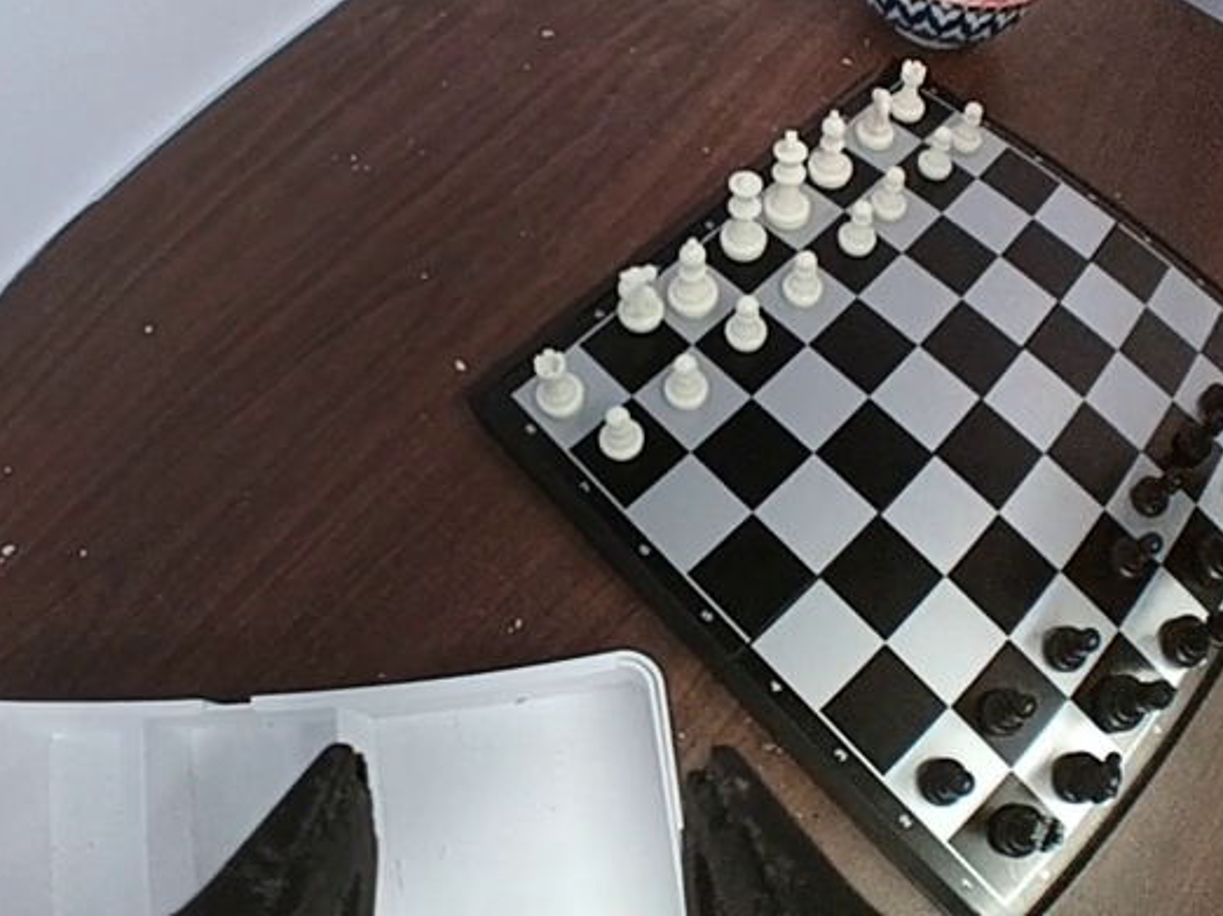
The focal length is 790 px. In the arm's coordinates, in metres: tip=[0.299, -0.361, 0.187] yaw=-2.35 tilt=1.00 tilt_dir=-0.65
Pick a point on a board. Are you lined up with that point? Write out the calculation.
Board: at (891, 495)
Where the gripper would land if lowered straight down: (626, 802)
Offset right in the image ~ 0.100 m
Offset up in the image ~ 0.095 m
Image right, in the arm's axes = (cos(yaw), sin(yaw)) = (cos(-2.35), sin(-2.35)) = (-0.703, -0.711)
Image up, in the arm's axes = (-sin(yaw), cos(yaw)) = (0.711, -0.703)
Move = offset right * image right + offset up * image up = 0.100 * (-0.703, -0.711) + 0.095 * (0.711, -0.703) = (-0.003, -0.138) m
Target = tip + move = (0.299, -0.361) + (-0.003, -0.138) = (0.296, -0.499) m
Length of the move = sqrt((-0.003)**2 + (-0.138)**2) = 0.138 m
Lined up (within 0.02 m)? 0.138 >= 0.02, so no
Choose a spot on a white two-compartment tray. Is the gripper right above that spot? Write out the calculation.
White two-compartment tray: at (523, 785)
Where the gripper would land if lowered straight down: (626, 802)
Offset right in the image ~ -0.034 m
Offset up in the image ~ 0.007 m
Image right, in the arm's axes = (cos(yaw), sin(yaw)) = (cos(-2.35), sin(-2.35)) = (-0.703, -0.711)
Image up, in the arm's axes = (-sin(yaw), cos(yaw)) = (0.711, -0.703)
Move = offset right * image right + offset up * image up = -0.034 * (-0.703, -0.711) + 0.007 * (0.711, -0.703) = (0.029, 0.019) m
Target = tip + move = (0.299, -0.361) + (0.029, 0.019) = (0.328, -0.342) m
Length of the move = sqrt(0.029**2 + 0.019**2) = 0.035 m
Lined up (within 0.02 m)? 0.035 >= 0.02, so no
